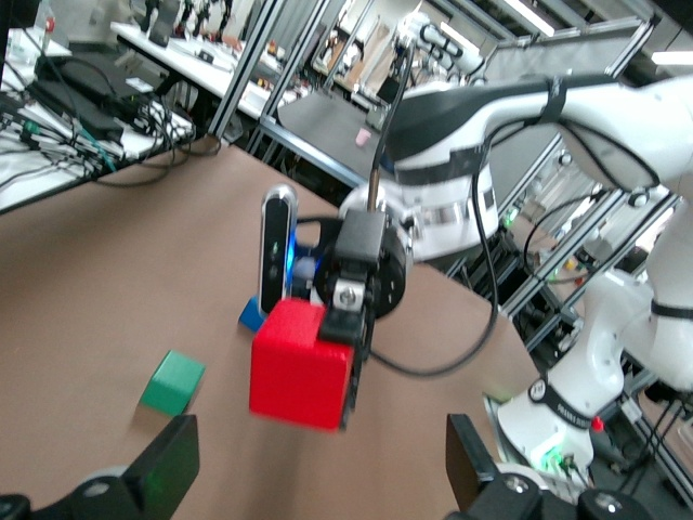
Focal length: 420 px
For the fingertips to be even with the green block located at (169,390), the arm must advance 31.6 cm.
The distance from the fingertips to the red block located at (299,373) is 12.1 cm.
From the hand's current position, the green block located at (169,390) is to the left.
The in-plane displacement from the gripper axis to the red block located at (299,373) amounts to 2.4 cm left and 2.1 cm down.
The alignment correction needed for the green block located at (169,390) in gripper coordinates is 20.2 cm left and 11.3 cm down.
